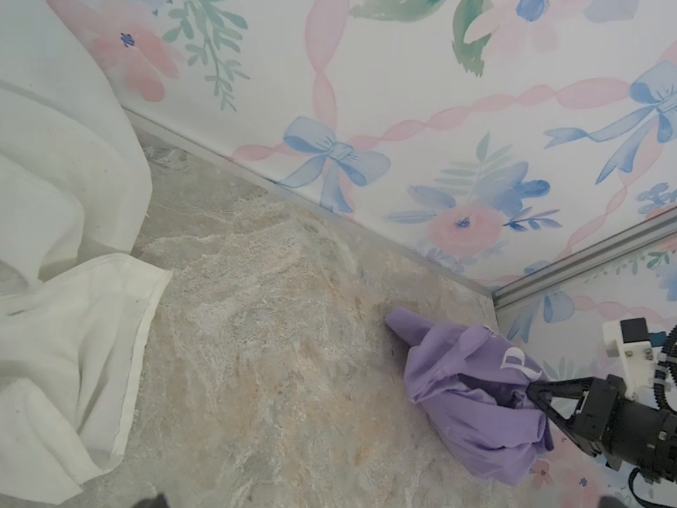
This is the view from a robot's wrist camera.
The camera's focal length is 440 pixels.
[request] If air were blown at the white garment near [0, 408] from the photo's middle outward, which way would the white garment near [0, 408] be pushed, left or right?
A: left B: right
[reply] A
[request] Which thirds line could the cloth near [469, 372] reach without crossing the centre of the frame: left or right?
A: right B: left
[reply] A
